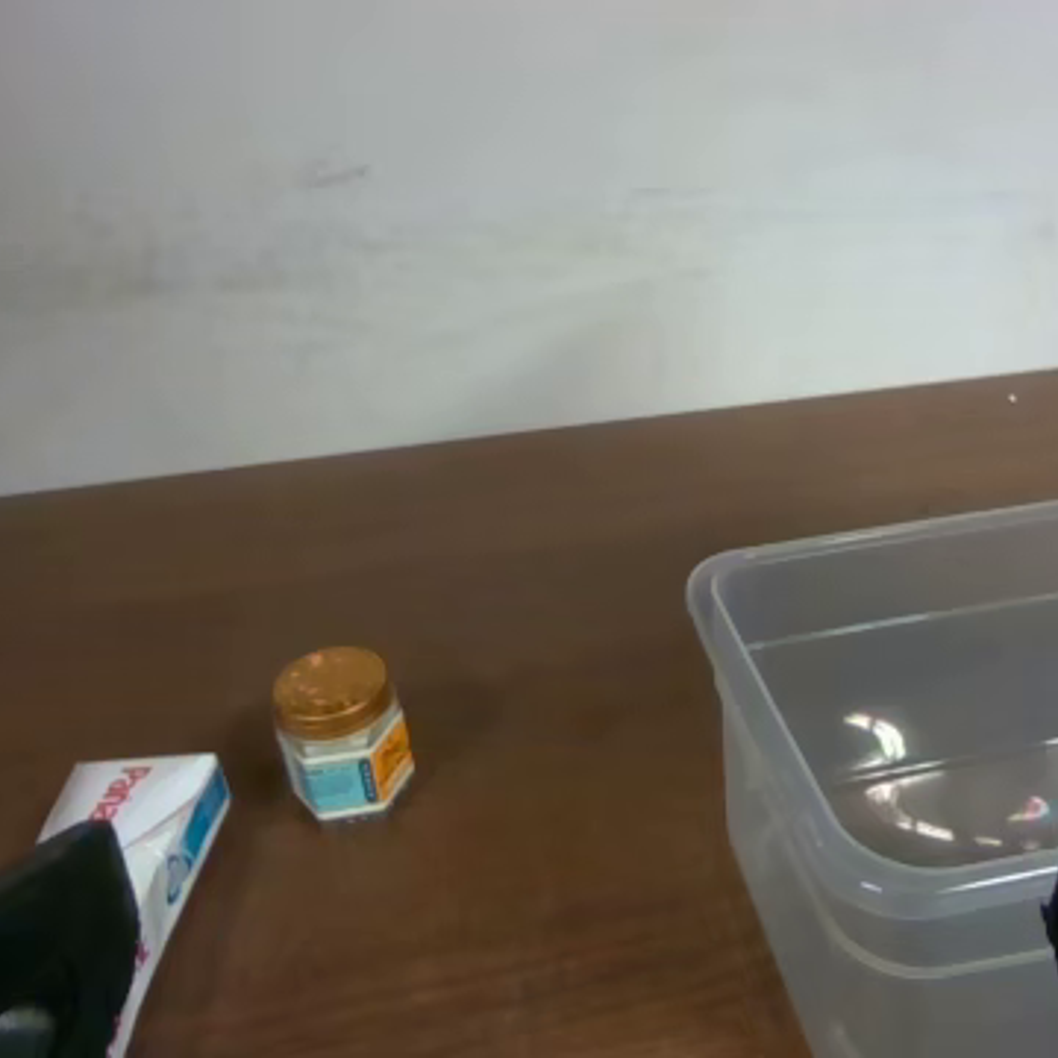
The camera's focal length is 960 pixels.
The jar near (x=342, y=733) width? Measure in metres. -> 0.040
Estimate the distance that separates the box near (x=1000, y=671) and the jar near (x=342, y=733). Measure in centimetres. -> 22.2
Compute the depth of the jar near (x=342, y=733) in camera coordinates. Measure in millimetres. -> 318
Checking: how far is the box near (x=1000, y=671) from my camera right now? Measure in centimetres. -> 32.2
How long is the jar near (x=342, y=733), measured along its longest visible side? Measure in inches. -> 2.3
